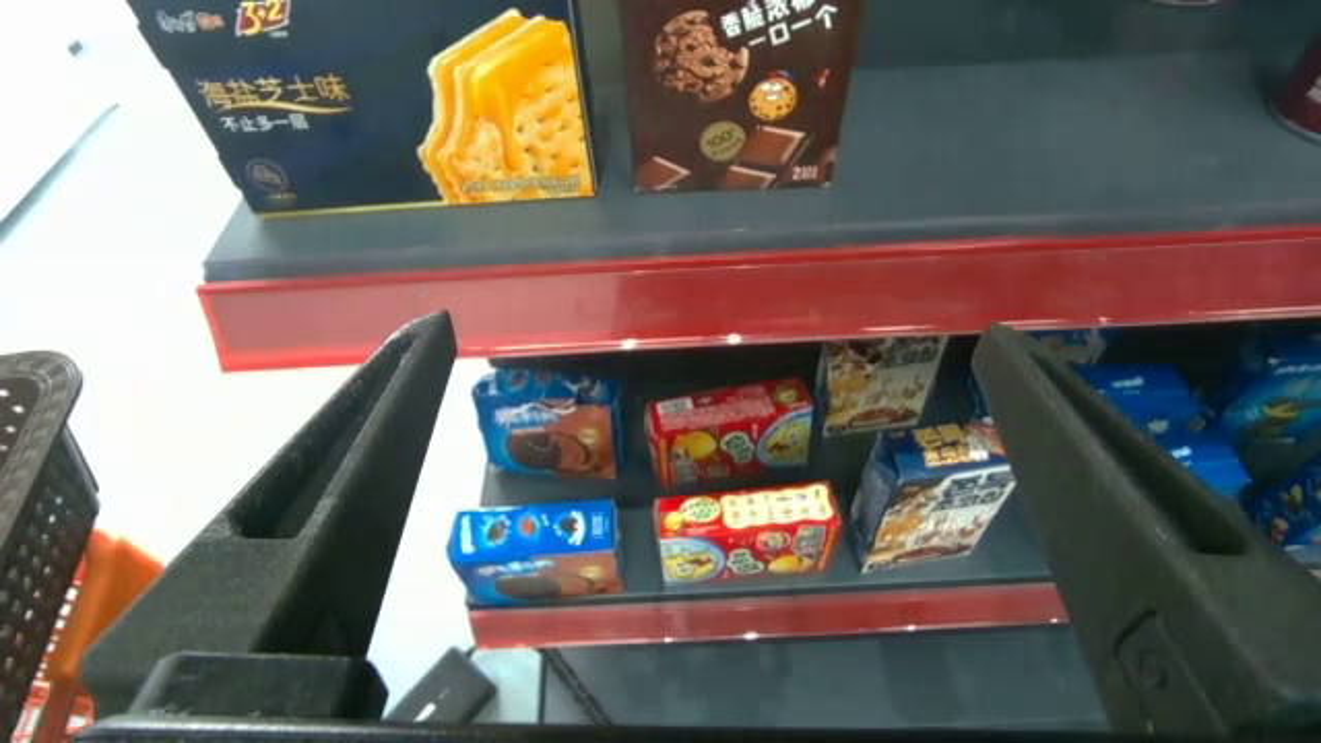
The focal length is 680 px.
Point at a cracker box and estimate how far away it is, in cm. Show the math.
Pixel: (393, 104)
Edge pixels: (192, 107), (585, 107)
Size in the image = 585 - 192 = 393 px
Actual size ≈ 14.6 cm
Distance = focal length * actual size / size in the image = 680 * 14.6 / 393 = 25.3 cm
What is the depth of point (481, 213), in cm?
28.2
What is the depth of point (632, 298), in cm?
27.6
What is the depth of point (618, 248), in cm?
27.2
